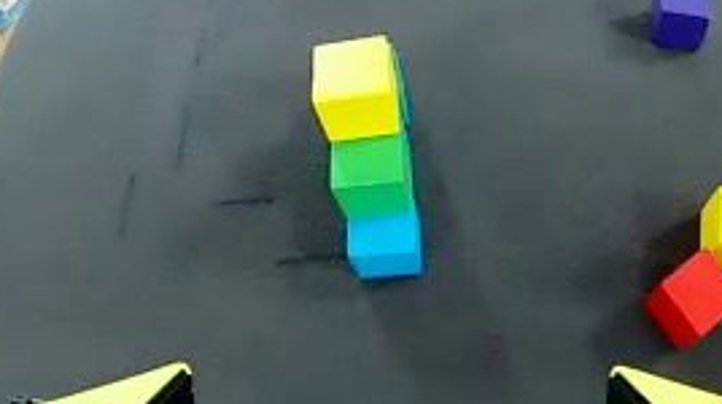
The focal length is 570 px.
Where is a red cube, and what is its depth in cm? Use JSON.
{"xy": [699, 297], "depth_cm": 21.4}
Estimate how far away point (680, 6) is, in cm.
29.1
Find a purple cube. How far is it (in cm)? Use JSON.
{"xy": [680, 1], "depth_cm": 29.3}
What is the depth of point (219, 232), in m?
0.296
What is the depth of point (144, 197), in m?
0.314
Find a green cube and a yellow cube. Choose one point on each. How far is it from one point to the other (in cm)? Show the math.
Green cube: pixel (367, 168), depth: about 23.1 cm
Yellow cube: pixel (356, 101), depth: about 21.8 cm
Offset across the image: about 2.6 cm
Depth offset = 23.1 - 21.8 = 1.3 cm
Total distance = sqrt(offset across the image^2 + depth offset^2) = sqrt(2.6^2 + 1.3^2) = 2.9 cm
